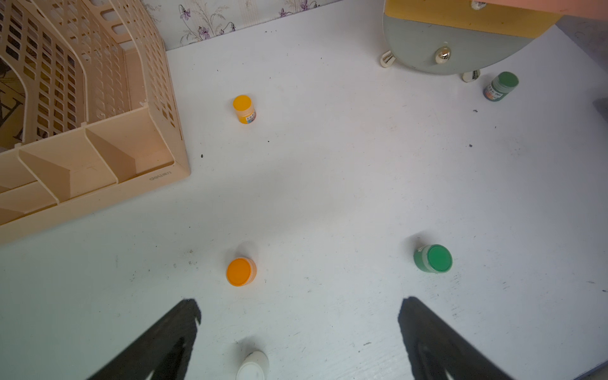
**Range to the spot at pixel (220, 280), in cm? No need to be exact. Format: JSON**
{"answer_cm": 30}

**Is the spot at pixel (236, 138) less than 48cm away from where the picture was taken? Format: JSON**
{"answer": true}

**The spot at pixel (476, 35) is less than 70cm from camera, true? Format: JSON**
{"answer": true}

